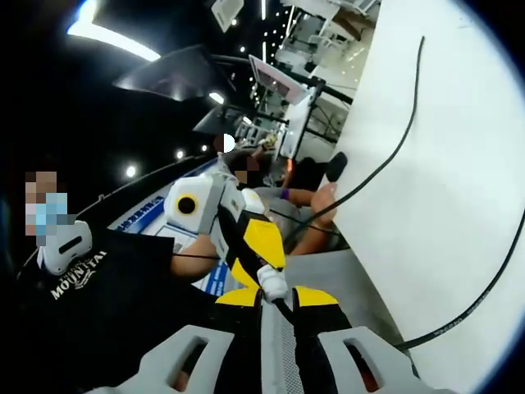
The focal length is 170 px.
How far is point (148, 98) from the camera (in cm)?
171.6
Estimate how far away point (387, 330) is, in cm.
16.5
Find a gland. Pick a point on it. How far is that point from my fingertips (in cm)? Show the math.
Where the fingertips would meet: pixel (275, 283), depth ≈ 12.5 cm
Gland: pixel (272, 283), depth ≈ 11.1 cm
Ahead = object depth − fingertip depth = 11.1 − 12.5 = -1.4 cm
Right of the fingertips ≈ -0.3 cm
Down from the fingertips ≈ -0.7 cm
Distance = √(ahead² + right² + down²) = √((-1.4)² + (-0.3)² + (-0.7)²) = 1.6 cm
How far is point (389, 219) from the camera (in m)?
0.248
